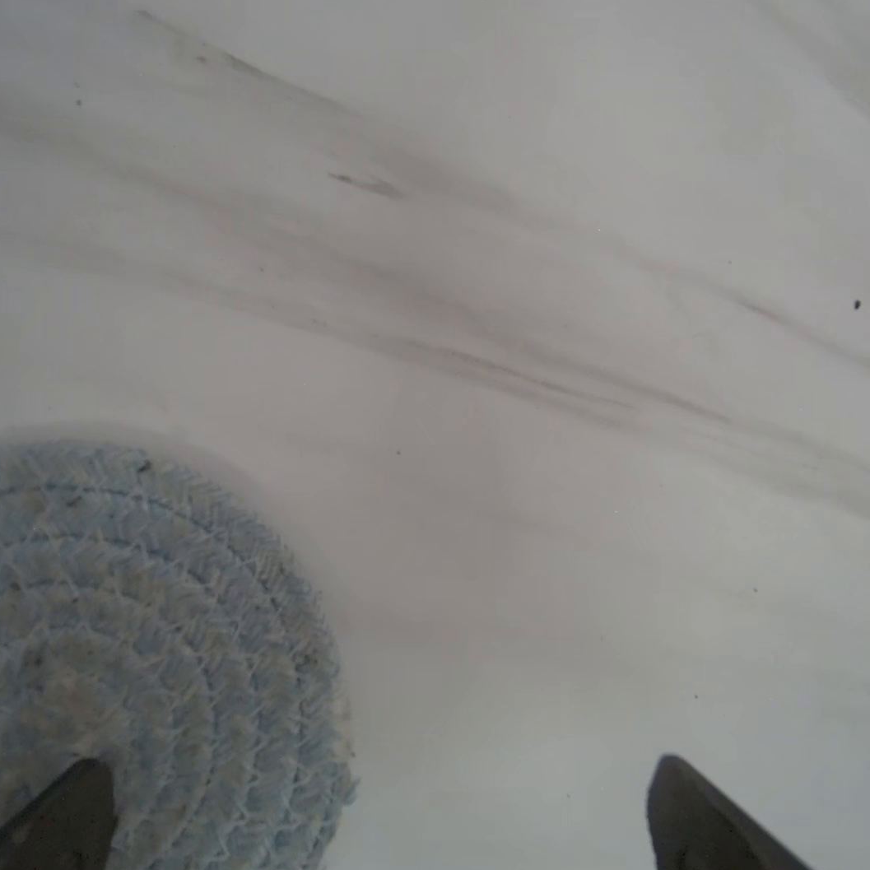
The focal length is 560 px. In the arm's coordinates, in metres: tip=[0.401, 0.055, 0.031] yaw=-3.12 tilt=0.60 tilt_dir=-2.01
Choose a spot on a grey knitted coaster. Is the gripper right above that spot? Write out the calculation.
Grey knitted coaster: at (9, 648)
Going straight down, the gripper lands at: (343, 742)
Offset right in the image ≈ -0.062 m
Offset up in the image ≈ 0.023 m
Image right, in the arm's axes = (cos(yaw), sin(yaw)) = (cos(-3.12), sin(-3.12)) = (-1.000, -0.022)
Image up, in the arm's axes = (-sin(yaw), cos(yaw)) = (0.022, -1.000)
Move = offset right * image right + offset up * image up = -0.062 * (-1.000, -0.022) + 0.023 * (0.022, -1.000) = (0.063, -0.022) m
Goal = tip + move = (0.401, 0.055) + (0.063, -0.022) = (0.464, 0.033) m
Length of the move = sqrt(0.063^2 + (-0.022)^2) = 0.067 m
Lined up (within 0.02 m)? 0.067 >= 0.02, so no
